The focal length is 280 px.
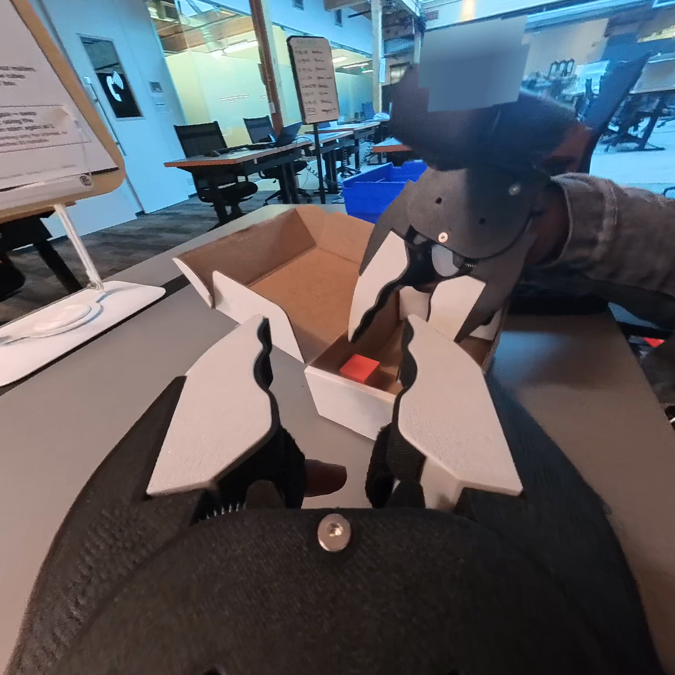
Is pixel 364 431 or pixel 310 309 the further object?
pixel 310 309

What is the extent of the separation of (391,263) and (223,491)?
178 millimetres

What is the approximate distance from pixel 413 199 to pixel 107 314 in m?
0.441

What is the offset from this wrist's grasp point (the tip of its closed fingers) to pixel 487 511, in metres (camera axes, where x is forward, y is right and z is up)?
(-0.088, 0.030, -0.044)

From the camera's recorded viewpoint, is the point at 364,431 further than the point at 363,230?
No

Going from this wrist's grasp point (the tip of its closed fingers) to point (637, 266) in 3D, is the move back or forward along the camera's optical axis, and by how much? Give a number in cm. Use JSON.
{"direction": "forward", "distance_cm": 6.7}

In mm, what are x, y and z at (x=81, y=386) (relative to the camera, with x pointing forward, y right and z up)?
(291, -263, -50)

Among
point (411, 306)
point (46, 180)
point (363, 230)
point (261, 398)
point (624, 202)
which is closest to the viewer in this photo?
point (261, 398)

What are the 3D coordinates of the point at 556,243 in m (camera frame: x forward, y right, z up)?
(0.197, 0.153, 0.065)

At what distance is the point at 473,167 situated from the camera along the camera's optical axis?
0.166 m

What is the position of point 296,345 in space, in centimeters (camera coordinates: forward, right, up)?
(20.0, -2.9, -0.6)

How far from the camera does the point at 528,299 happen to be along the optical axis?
0.994 ft

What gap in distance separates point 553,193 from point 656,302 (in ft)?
0.488

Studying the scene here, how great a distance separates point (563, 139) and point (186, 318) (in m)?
0.403

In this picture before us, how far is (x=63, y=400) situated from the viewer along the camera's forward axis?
10.89 inches

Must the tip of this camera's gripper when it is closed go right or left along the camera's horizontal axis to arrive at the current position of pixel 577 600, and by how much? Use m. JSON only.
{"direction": "right", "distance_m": 0.039}

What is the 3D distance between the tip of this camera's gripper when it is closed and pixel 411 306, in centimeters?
17.8

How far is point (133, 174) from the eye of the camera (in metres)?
4.130

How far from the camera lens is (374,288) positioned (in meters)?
0.213

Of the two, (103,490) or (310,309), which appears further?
(310,309)

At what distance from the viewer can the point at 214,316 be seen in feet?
1.237

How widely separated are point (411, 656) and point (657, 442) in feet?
0.834

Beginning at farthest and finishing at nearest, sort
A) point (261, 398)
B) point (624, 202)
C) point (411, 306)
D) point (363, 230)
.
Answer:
point (411, 306)
point (363, 230)
point (624, 202)
point (261, 398)

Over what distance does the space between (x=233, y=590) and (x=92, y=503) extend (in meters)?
0.037

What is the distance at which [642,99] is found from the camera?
3655mm

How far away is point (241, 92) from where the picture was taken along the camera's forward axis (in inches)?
186.29

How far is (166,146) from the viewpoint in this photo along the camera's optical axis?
450.7 centimetres
